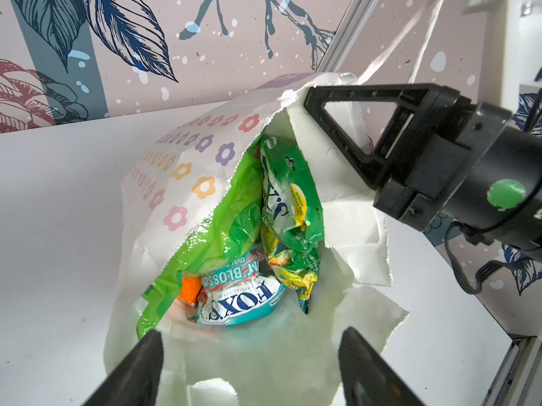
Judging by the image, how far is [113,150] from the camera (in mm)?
432

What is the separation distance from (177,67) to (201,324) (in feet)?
1.48

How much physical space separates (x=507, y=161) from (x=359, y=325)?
14.2cm

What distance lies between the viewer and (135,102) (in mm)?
490

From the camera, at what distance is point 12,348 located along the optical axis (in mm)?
266

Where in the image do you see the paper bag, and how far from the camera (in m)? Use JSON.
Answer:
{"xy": [202, 160], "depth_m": 0.144}

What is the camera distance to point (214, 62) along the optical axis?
1.751 feet

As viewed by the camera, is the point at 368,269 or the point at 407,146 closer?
the point at 407,146

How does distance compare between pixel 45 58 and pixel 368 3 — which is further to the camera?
pixel 368 3

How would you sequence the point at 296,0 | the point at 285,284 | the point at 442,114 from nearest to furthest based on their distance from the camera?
the point at 442,114 → the point at 285,284 → the point at 296,0

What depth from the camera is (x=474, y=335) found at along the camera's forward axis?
51.9 centimetres

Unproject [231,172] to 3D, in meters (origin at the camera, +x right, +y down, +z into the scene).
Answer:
(-0.021, -0.015, 0.131)

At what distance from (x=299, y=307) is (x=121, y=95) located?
471mm

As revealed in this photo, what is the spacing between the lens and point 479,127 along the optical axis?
0.437 feet

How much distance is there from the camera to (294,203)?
0.20 m

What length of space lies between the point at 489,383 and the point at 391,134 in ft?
1.75

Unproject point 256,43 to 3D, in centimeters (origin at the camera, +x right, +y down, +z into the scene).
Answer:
(-3.4, -33.3, 56.1)

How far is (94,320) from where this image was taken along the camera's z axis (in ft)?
1.01
